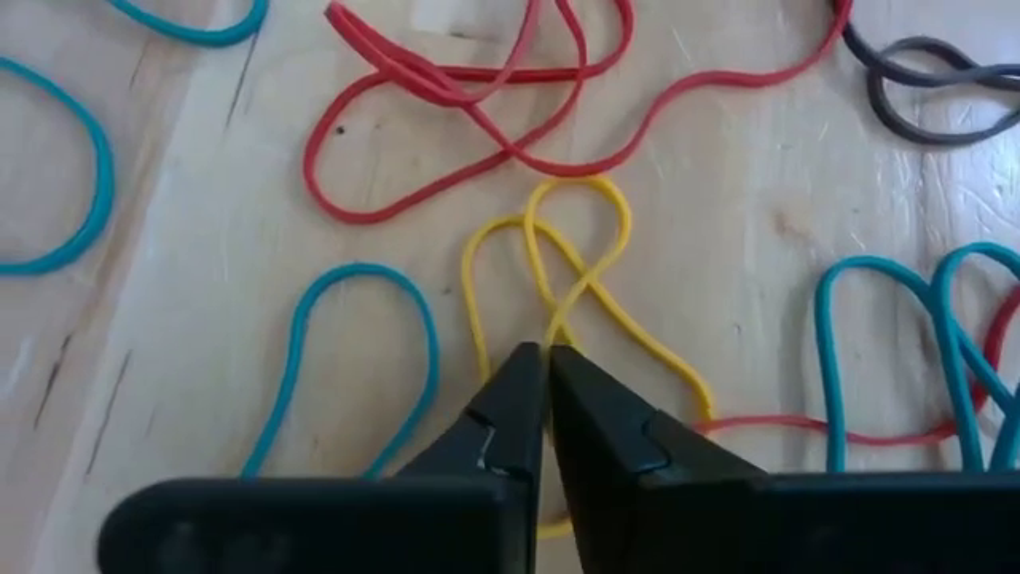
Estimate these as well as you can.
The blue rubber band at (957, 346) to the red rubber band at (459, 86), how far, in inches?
5.0 inches
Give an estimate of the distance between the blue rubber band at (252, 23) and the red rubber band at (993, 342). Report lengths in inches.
7.5 inches
